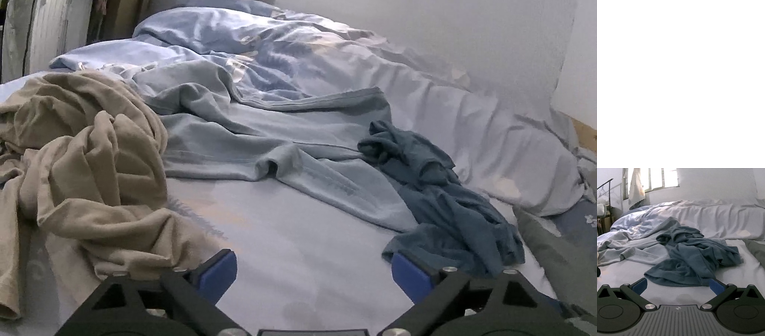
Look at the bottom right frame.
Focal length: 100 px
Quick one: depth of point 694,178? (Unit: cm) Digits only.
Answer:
97.9
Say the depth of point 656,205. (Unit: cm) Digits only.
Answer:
107.7
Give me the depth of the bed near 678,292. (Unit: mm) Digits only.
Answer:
182
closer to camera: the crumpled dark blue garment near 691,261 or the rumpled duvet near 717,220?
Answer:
crumpled dark blue garment
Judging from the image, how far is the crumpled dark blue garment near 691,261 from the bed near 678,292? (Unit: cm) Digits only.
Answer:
7.3
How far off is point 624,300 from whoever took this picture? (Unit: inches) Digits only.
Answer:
2.1
